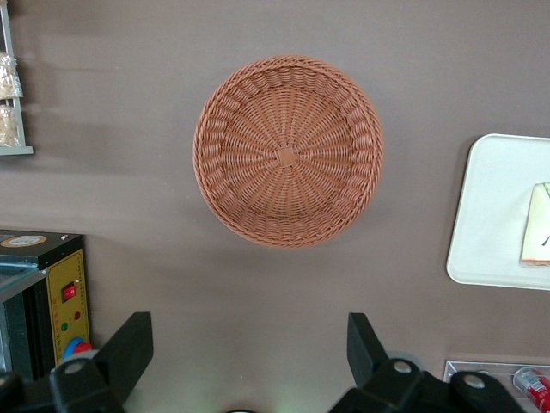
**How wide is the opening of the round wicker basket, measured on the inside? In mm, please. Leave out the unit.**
275

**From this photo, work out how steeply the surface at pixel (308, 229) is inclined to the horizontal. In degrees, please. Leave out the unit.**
52

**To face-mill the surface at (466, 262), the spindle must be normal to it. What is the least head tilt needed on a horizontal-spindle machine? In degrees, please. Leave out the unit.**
89

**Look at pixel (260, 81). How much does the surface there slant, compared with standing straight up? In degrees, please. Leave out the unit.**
28

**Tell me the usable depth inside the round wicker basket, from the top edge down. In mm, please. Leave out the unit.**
48

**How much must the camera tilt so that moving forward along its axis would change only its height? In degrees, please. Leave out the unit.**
12

